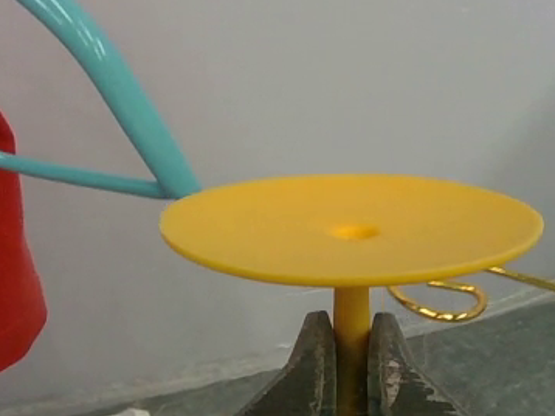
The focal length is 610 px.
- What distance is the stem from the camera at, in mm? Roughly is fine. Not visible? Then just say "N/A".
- 119 mm
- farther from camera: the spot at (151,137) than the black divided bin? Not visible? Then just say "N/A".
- N/A
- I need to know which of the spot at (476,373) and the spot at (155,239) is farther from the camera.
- the spot at (476,373)
